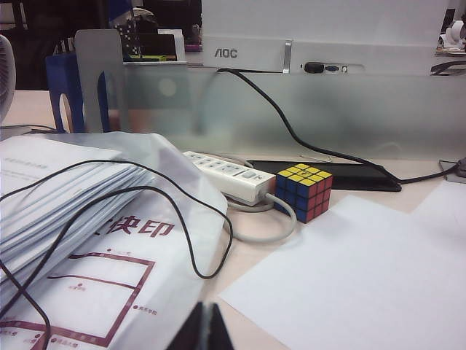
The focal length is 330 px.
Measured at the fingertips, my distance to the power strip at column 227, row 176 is 40 cm.
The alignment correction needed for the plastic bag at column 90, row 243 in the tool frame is 16 cm to the left and 16 cm down.
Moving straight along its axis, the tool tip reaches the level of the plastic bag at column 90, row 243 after 22 cm.
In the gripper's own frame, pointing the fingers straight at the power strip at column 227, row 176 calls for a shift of 1 cm to the left and 16 cm down.
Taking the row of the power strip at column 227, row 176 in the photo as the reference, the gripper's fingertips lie below it.
